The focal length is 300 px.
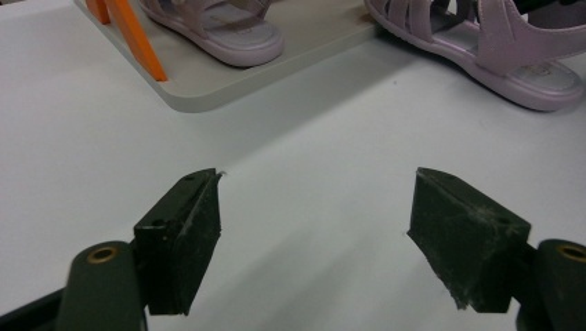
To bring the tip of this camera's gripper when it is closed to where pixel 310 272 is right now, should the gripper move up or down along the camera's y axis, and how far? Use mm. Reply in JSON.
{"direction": "down", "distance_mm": 37}

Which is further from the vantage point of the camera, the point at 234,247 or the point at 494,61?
the point at 494,61

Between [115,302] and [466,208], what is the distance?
7.5 cm

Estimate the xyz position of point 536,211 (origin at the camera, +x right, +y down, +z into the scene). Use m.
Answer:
(0.122, 0.023, 0.149)

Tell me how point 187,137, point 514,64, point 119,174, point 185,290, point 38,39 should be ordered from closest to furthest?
point 185,290 < point 119,174 < point 187,137 < point 514,64 < point 38,39

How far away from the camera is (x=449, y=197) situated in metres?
0.08

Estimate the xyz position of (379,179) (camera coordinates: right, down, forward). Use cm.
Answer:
(4.6, 0.8, 15.9)

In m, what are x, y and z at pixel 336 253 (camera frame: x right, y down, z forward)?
(0.019, 0.038, 0.131)

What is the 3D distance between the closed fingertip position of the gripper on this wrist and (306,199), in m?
0.04

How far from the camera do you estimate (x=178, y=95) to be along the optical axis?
0.607ft

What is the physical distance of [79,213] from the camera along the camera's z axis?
14.0 centimetres

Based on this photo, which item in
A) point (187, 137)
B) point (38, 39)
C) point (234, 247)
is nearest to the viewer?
point (234, 247)

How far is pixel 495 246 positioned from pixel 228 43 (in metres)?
0.19

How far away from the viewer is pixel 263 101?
20.1cm

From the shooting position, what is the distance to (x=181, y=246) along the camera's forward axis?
0.07 meters

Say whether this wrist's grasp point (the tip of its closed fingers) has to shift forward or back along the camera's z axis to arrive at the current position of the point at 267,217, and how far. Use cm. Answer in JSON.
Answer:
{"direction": "forward", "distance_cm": 2.9}

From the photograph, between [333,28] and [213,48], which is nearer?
[213,48]

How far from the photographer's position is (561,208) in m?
0.15

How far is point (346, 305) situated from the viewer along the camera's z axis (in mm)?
117

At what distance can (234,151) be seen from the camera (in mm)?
170

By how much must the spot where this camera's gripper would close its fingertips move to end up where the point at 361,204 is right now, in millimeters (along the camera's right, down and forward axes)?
(24, 12, 35)

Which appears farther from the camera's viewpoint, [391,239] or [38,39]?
[38,39]

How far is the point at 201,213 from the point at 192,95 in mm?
126

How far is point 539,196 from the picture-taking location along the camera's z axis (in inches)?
6.14

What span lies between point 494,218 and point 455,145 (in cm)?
12.7

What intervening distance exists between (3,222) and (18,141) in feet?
0.19

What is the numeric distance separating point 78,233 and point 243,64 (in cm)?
13.8
